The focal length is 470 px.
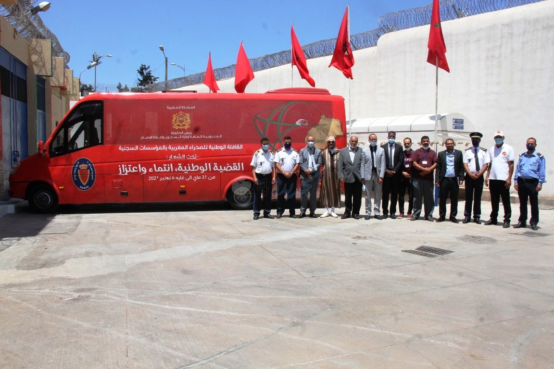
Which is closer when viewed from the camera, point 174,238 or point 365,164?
point 174,238

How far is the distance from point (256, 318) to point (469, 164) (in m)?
6.90

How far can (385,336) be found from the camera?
13.4ft

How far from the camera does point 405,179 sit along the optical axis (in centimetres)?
1050

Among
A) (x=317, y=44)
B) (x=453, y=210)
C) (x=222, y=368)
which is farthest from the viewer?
(x=317, y=44)

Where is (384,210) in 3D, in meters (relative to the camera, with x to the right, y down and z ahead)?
(2.37, 0.58, 10.53)

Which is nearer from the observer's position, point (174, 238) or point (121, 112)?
point (174, 238)

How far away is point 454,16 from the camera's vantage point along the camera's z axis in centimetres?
1467

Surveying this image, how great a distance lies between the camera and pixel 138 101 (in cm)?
1095

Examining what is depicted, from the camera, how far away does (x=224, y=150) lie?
1130 centimetres

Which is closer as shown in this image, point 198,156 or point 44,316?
point 44,316

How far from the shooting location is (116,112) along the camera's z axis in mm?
10859

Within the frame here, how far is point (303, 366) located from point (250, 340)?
2.02 ft

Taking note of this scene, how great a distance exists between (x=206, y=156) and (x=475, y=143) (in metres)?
5.92

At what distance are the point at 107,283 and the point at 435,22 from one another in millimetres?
11032

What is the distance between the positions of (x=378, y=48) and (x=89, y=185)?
10.9 metres

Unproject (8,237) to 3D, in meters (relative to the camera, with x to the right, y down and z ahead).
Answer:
(-4.58, 0.90, 8.09)

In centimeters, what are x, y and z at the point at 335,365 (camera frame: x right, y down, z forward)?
(44, 136, 356)

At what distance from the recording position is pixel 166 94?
11.2m

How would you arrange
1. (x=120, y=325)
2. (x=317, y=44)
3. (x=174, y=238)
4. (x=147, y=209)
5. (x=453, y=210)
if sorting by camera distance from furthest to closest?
(x=317, y=44), (x=147, y=209), (x=453, y=210), (x=174, y=238), (x=120, y=325)

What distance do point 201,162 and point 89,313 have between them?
686 cm

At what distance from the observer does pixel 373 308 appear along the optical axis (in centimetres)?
475

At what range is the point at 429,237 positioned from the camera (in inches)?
332
